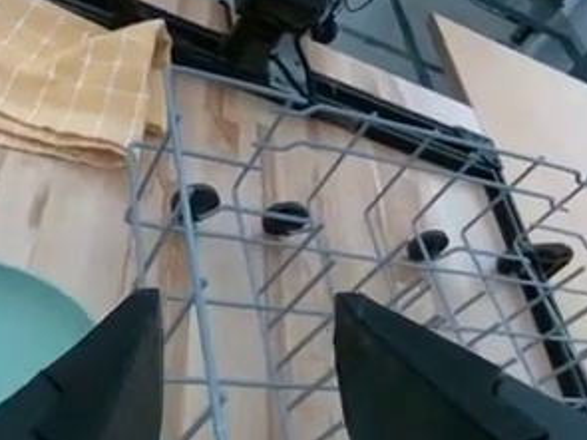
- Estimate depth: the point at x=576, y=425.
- Approx. 7 centimetres
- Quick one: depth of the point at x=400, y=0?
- Approx. 345 centimetres
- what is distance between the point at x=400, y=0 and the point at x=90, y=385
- Approx. 361 centimetres
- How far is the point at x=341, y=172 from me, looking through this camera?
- Approx. 76 centimetres
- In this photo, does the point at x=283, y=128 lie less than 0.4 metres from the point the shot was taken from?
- No
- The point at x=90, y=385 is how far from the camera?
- Approx. 7 centimetres
